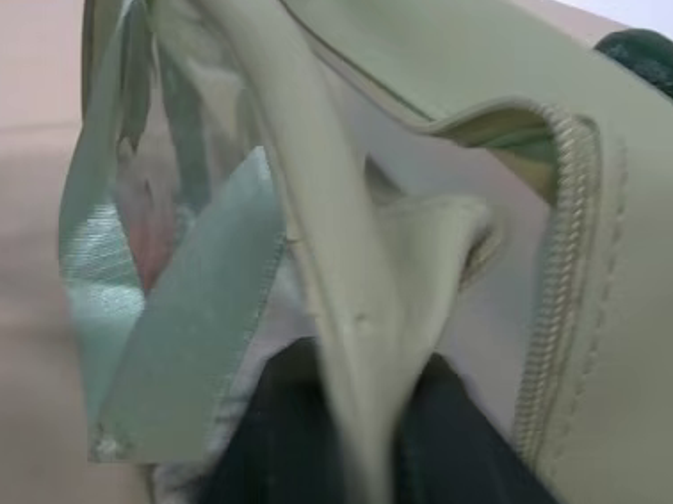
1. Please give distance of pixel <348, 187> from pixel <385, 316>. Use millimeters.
20mm
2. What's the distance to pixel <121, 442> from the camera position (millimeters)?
137mm
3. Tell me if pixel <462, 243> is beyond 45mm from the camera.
yes
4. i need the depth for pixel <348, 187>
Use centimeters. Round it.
9cm
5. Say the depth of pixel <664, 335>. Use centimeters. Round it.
9cm
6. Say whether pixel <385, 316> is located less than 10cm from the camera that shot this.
yes
